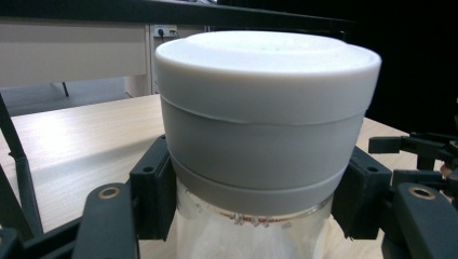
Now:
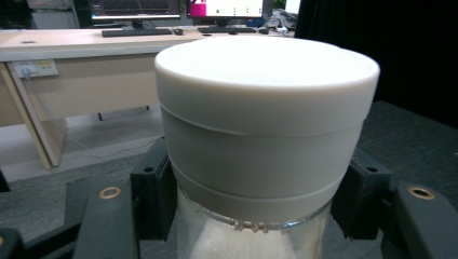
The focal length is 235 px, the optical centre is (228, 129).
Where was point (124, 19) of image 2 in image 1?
out of view
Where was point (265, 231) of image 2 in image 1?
moved
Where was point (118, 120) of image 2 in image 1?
[27, 106]
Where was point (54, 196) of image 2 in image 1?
out of view
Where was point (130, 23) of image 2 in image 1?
out of view
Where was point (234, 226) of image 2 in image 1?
moved
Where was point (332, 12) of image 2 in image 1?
out of view
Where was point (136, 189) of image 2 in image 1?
on the gripper
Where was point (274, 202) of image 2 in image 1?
moved
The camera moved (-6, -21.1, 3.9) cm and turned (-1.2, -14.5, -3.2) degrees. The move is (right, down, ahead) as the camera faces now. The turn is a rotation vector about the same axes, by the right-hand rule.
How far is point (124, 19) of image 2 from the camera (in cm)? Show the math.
In image 1: out of view, so can't triangulate
Depth ≈ 162.7 cm
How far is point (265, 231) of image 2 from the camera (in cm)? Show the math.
In image 1: it moved, so can't triangulate
Depth ≈ 6.2 cm
